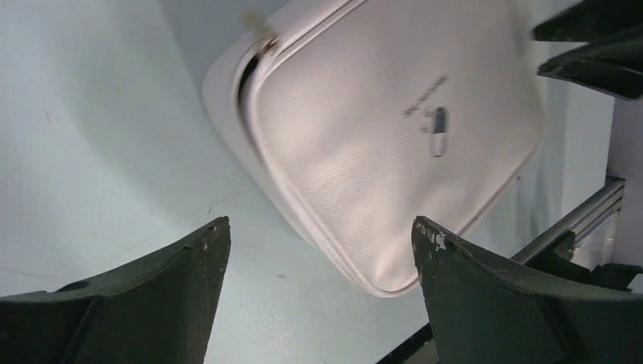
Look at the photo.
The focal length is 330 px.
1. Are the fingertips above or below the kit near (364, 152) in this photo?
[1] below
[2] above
[1] below
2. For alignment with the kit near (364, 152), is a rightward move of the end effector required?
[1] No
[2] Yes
[2] Yes
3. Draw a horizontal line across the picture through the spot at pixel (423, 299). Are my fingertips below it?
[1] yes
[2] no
[2] no
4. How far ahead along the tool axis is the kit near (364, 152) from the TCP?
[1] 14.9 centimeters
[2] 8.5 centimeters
[2] 8.5 centimeters
